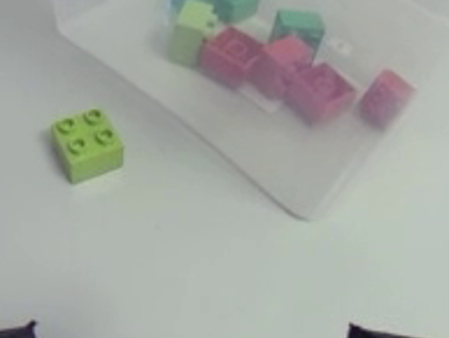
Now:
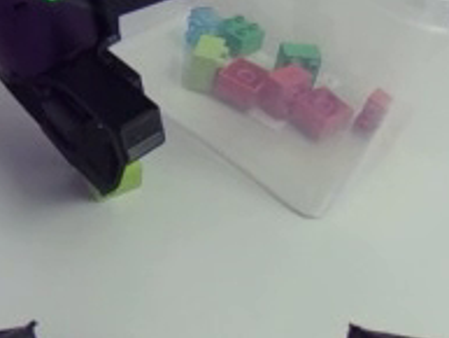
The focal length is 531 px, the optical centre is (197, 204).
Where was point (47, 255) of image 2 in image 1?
[14, 250]
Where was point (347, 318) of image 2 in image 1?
[347, 318]
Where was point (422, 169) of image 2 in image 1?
[428, 149]
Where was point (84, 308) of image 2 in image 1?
[54, 312]
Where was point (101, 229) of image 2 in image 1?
[73, 219]
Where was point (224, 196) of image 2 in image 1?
[210, 180]
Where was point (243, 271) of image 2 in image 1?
[229, 268]
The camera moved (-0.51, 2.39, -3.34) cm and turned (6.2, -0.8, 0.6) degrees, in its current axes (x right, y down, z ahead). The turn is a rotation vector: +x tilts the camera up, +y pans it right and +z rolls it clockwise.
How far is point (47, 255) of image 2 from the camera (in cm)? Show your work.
Match in image 1: (14, 250)
Lens distortion: too large to triangulate
Estimated depth ≈ 29.2 cm
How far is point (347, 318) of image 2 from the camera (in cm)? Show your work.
Match in image 1: (347, 318)
Lens distortion: too large to triangulate
Estimated depth ≈ 28.8 cm
